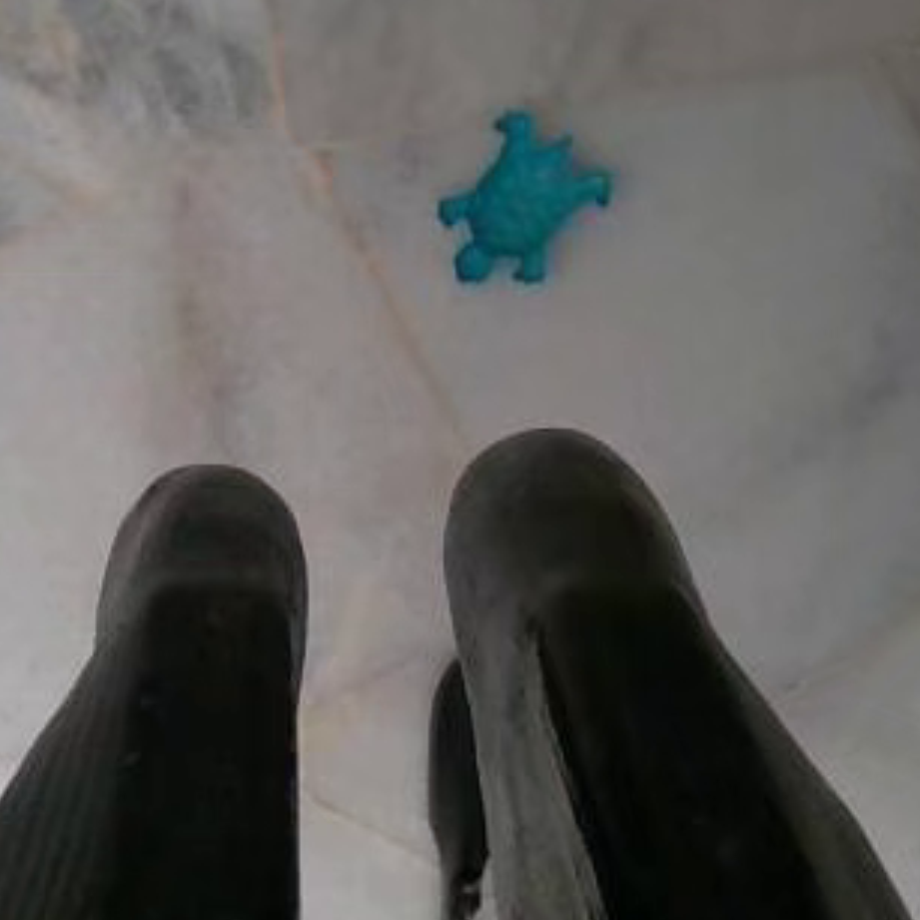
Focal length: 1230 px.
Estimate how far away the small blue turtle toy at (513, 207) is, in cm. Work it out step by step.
Physical span ≈ 9.6 cm
Endpoints: (456, 276), (572, 138)
Span in pixels = √((572 - 456)² + (276 - 138)²) = 180 px
Depth = focal length × physical span / span in pixels = 1230 × 9.6 / 180 = 65.6 cm
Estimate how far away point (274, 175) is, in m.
0.676
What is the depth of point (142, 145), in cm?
68.4
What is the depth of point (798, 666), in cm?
64.0
